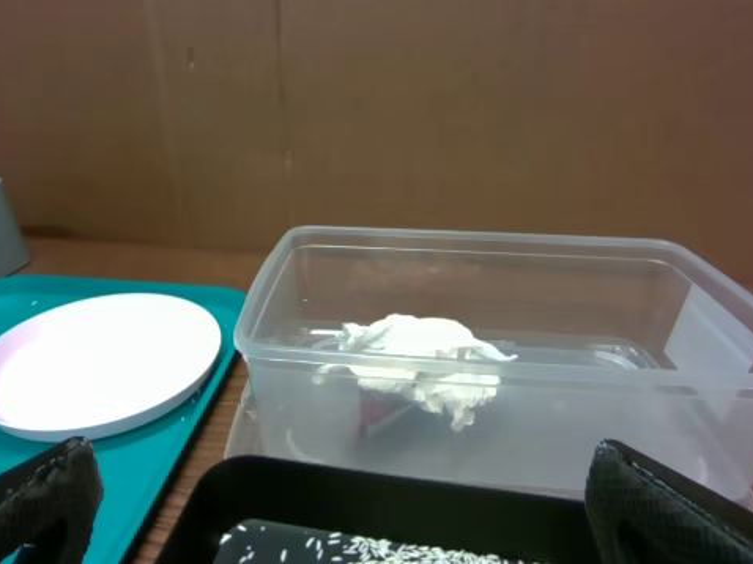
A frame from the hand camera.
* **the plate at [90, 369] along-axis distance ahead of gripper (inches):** 11
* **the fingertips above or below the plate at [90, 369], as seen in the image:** below
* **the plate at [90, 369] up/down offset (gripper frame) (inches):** down by 7
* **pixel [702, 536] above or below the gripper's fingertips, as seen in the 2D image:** below
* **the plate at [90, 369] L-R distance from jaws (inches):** left by 8
